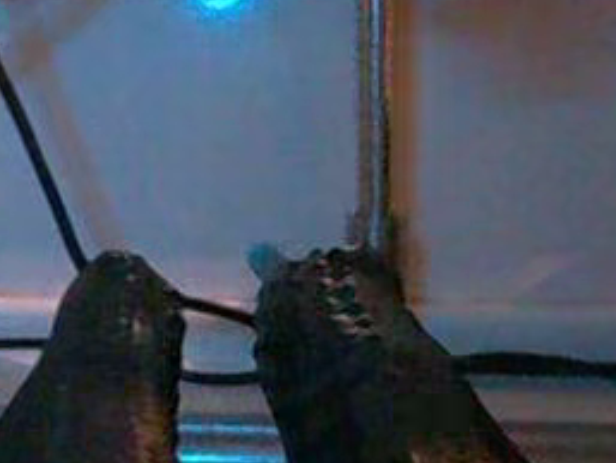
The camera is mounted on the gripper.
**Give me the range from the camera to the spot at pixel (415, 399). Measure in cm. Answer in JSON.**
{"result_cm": 7.6}

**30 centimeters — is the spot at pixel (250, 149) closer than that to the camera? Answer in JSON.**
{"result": false}

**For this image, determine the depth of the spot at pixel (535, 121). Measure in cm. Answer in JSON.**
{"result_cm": 45.7}

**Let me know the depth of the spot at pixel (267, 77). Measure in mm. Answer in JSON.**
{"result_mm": 456}

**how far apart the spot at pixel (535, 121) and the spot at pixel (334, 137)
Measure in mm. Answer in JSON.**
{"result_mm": 91}

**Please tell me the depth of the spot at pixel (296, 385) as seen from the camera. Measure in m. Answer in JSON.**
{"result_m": 0.089}

